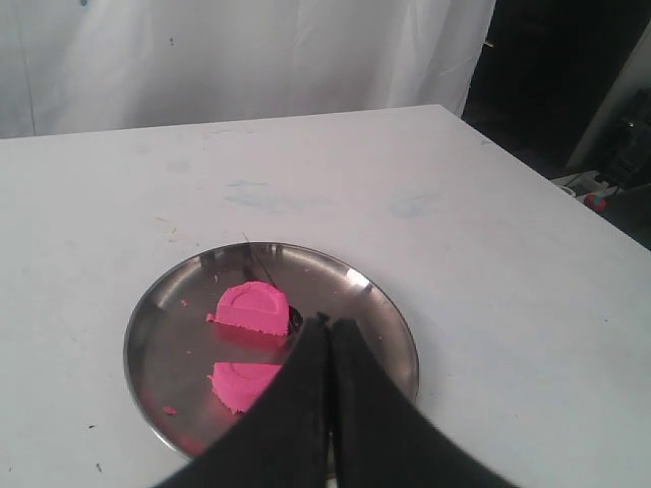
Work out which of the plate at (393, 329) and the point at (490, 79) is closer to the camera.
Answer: The plate at (393, 329).
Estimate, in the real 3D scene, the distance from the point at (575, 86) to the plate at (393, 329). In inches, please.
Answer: Approx. 88.0 inches.
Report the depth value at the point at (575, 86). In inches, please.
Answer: Approx. 91.3 inches.
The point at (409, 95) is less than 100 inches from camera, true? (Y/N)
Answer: Y.
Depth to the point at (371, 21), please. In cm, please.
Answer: Approx. 93.4 centimetres.
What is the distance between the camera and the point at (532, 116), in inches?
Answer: Approx. 100.5 inches.
